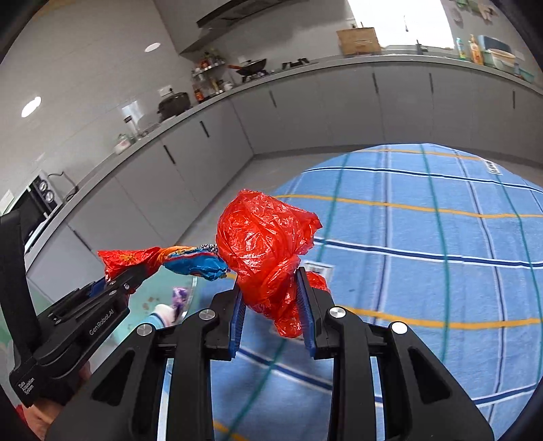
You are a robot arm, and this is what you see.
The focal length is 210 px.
<question>Estimate the distance between the camera and the crumpled red bag seen at (x=264, y=241). (in metres) Round it.</question>
<answer>0.10</answer>
<question>What's nearer the camera in this picture, the blue tabletop seen at (x=424, y=237) or the surface at (x=242, y=155)?</question>
<answer>blue tabletop seen at (x=424, y=237)</answer>
<question>I want to know how far the crumpled red bag seen at (x=264, y=241) is from the surface at (x=414, y=133). (in metres) Round it.</question>
<answer>1.70</answer>
<question>Which is further into the scene, the surface at (x=200, y=66) or the surface at (x=244, y=90)?</question>
<answer>surface at (x=200, y=66)</answer>
<question>Which object has the greater depth, the surface at (x=262, y=150) or the surface at (x=414, y=133)?</question>
<answer>surface at (x=262, y=150)</answer>
